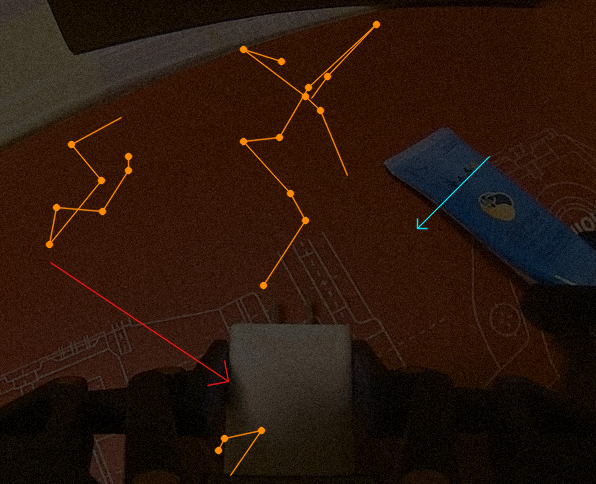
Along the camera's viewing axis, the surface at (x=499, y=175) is 195 mm out.
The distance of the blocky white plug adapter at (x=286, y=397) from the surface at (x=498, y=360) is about 91 mm.
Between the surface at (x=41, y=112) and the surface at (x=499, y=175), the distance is 245 mm.
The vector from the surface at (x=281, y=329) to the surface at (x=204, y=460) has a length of 57 mm.
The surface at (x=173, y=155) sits 213 mm from the camera.
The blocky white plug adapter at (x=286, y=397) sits 133 mm from the camera.
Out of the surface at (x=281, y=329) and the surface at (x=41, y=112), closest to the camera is the surface at (x=281, y=329).
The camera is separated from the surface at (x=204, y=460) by 147 mm.
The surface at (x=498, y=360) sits 168 mm from the camera.
